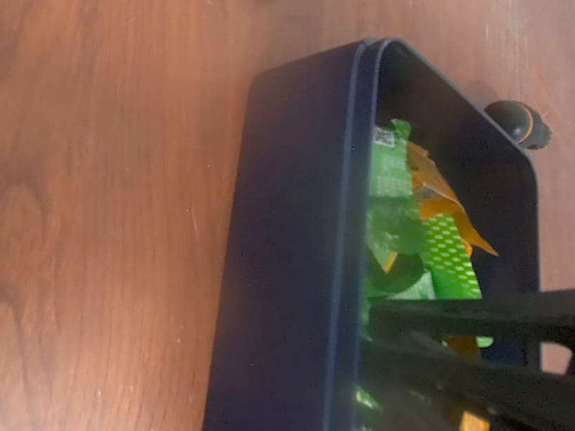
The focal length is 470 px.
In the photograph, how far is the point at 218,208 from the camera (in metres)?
0.196

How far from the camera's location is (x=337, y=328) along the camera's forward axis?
0.170 meters

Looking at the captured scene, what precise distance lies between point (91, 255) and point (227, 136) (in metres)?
0.078

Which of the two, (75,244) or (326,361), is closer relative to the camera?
(75,244)

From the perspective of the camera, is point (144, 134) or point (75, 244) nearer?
point (75, 244)

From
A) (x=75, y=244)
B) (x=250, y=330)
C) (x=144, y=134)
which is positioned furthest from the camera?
(x=250, y=330)

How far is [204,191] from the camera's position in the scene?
0.624ft

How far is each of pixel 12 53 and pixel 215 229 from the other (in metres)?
0.102

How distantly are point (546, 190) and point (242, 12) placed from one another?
456mm

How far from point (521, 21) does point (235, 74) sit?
1.491 feet

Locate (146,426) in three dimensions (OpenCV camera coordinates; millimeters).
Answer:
(-51, 69, 169)

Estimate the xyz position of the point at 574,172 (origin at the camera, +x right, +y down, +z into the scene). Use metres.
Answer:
(0.336, -0.057, 0.674)

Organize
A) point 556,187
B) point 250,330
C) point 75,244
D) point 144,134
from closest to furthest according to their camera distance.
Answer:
point 75,244, point 144,134, point 250,330, point 556,187

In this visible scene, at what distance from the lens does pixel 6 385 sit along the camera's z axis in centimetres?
12.9

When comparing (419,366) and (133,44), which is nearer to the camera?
(133,44)

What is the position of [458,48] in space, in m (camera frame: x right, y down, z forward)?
(0.132, -0.128, 0.408)

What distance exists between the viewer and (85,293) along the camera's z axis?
14.9cm

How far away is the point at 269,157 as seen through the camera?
19.7cm

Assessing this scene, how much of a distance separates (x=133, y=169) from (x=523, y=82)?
1.597 ft

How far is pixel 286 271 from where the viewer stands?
0.600ft

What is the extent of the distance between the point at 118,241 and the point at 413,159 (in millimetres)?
169

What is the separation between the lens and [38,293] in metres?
0.136

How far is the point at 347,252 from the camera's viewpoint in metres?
0.174
